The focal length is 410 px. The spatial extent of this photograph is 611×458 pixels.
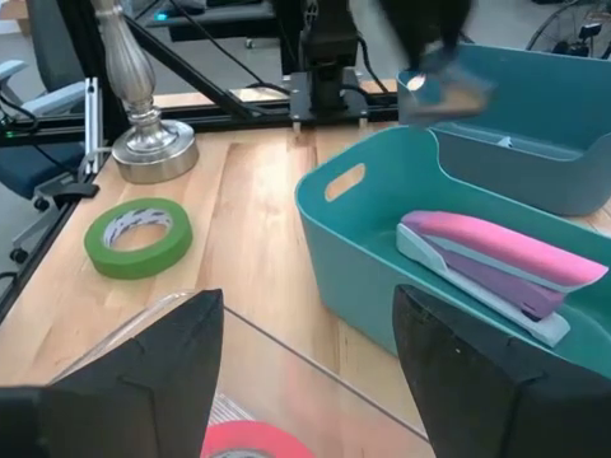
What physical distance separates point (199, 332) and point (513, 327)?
1.181 ft

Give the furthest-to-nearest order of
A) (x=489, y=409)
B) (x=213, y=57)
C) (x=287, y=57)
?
(x=213, y=57), (x=287, y=57), (x=489, y=409)

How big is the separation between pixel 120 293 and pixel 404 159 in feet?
1.069

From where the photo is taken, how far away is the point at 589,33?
2243mm

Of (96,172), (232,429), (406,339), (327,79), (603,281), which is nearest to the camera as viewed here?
(406,339)

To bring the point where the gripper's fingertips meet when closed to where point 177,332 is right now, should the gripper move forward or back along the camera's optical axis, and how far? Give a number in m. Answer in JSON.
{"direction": "back", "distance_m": 0.037}

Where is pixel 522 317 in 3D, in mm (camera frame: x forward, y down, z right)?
(365, 75, 184)

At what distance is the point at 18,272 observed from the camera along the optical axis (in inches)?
17.49

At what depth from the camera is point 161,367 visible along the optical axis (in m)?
0.061

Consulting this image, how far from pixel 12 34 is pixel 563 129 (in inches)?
218.18

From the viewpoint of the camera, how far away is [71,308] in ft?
1.328

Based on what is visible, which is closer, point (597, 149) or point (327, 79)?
point (597, 149)

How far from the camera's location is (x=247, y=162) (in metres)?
0.613

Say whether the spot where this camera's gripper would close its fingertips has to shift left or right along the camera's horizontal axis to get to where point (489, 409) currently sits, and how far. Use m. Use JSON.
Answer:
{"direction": "right", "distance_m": 0.028}

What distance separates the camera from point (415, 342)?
94 millimetres

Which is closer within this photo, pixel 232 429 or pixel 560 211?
pixel 232 429

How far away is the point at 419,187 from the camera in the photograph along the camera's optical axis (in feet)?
1.447

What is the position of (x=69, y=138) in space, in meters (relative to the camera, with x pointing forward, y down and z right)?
(0.687, -0.159, -0.413)

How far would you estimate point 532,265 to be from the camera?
0.335 m

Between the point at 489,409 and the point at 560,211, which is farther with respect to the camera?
the point at 560,211

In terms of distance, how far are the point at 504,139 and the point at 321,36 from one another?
0.984ft

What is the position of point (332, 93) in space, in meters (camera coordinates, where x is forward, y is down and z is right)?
(0.668, -0.218, 0.042)

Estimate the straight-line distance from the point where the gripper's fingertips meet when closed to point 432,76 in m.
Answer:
0.239

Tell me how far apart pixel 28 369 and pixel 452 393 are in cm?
40.1

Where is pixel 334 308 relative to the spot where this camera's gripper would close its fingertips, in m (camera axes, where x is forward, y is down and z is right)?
(0.269, 0.053, 0.024)

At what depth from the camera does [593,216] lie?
1.600ft

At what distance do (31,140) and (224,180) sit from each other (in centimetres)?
40.1
